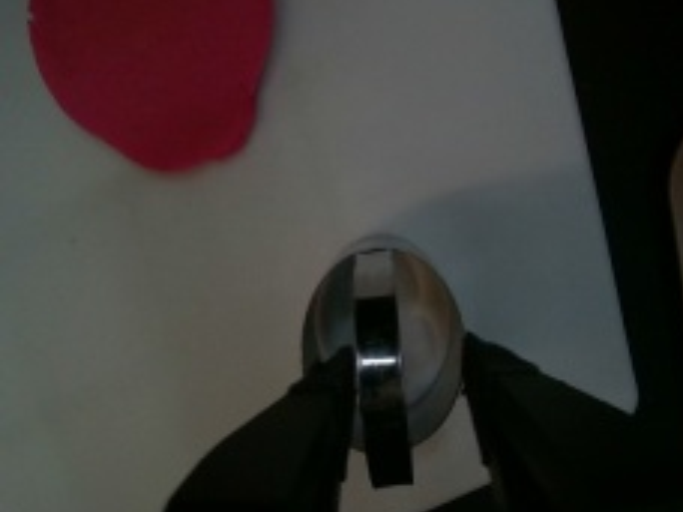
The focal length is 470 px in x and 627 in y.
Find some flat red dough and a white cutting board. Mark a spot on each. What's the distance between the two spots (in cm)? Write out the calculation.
Flat red dough: at (145, 43), depth: about 17.0 cm
White cutting board: at (453, 109), depth: about 17.9 cm
Difference across the image: about 11.5 cm
Depth difference = 17.9 - 17.0 = 0.9 cm
Distance = sqrt(difference across the image^2 + depth difference^2) = sqrt(11.5^2 + 0.9^2) = 11.5 cm
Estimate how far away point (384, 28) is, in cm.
17.5
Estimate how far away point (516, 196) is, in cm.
18.3
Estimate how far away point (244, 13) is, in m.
0.169
